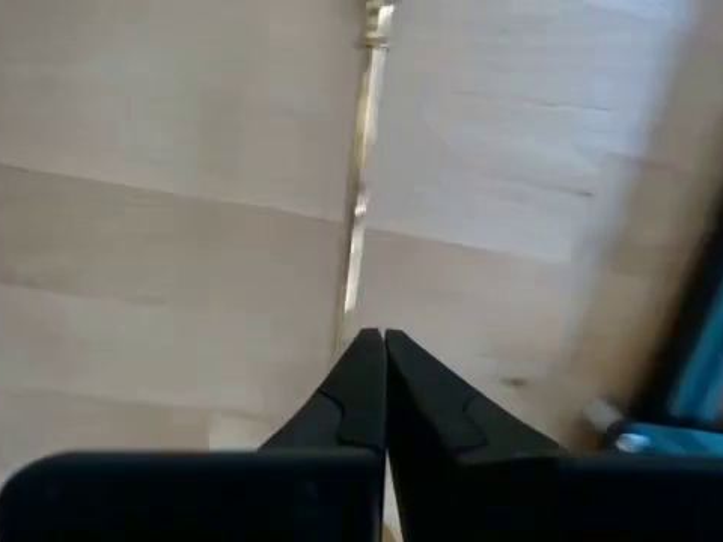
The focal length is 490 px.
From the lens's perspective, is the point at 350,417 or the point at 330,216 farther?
the point at 330,216

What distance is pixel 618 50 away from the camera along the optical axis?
17.8 centimetres

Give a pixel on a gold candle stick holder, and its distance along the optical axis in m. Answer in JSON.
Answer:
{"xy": [362, 211], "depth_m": 0.188}

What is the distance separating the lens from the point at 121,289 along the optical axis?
0.624 ft

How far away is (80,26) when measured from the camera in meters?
0.160

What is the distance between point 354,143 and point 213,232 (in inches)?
2.50

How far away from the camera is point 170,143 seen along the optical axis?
174 mm

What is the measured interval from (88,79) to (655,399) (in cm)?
26.1

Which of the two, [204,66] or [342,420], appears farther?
[204,66]

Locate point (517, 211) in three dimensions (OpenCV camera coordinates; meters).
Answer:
(0.061, -0.023, 0.194)

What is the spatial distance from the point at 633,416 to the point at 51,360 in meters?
0.252

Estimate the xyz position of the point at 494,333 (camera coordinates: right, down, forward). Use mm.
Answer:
(56, 27, 211)

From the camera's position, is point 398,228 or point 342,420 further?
point 398,228

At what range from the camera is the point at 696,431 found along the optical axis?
0.691 ft

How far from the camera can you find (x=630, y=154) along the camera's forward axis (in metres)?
0.191

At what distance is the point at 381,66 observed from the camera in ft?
0.565

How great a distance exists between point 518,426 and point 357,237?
13.3 cm

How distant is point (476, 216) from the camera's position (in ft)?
0.634
